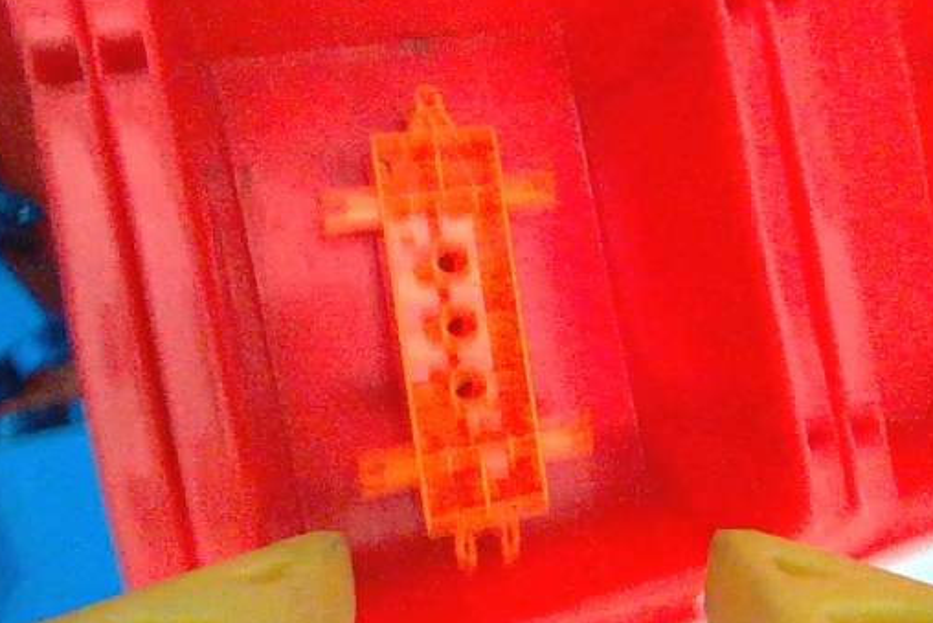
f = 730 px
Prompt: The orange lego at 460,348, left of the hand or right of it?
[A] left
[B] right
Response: A

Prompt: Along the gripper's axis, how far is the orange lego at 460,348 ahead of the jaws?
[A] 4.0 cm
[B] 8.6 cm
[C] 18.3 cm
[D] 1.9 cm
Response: B

